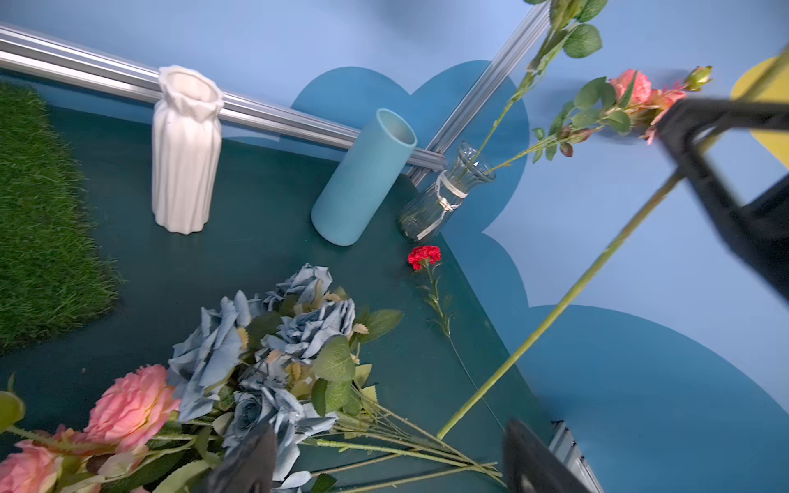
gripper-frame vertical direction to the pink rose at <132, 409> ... down
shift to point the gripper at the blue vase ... 3.0 cm to the left, 2.5 cm up
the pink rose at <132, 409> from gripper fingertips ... 23.3 cm
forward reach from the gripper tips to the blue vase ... 34.8 cm
